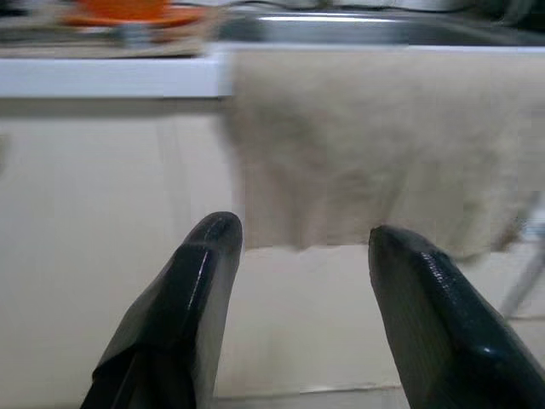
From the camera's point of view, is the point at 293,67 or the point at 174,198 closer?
the point at 293,67

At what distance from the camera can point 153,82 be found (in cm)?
35.2

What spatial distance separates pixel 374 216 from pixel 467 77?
190mm

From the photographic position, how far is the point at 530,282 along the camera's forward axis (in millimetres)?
589

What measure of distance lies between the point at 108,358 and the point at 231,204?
392mm

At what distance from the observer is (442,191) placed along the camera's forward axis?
430mm

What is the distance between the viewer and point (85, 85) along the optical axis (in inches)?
13.74

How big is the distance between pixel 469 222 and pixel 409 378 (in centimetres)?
45.2

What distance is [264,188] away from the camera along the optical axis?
42.9 cm

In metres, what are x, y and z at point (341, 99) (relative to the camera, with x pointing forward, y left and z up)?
(0.354, -0.067, 0.111)

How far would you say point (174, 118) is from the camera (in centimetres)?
37.7

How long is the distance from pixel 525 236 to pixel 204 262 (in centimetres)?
58.2

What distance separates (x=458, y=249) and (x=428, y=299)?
0.486m

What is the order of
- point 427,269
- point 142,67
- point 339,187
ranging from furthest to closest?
point 339,187, point 142,67, point 427,269

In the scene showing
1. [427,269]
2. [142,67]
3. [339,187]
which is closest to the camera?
[427,269]

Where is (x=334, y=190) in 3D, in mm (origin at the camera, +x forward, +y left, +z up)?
(420, -70, 21)

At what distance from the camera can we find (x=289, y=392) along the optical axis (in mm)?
808

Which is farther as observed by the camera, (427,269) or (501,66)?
(501,66)

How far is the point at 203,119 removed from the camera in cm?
37.8

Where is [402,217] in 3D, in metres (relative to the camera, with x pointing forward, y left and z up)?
(0.453, -0.164, -0.013)

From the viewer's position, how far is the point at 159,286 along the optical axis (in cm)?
6.6

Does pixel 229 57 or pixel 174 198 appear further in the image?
pixel 174 198

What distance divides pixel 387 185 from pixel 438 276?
36.5 cm
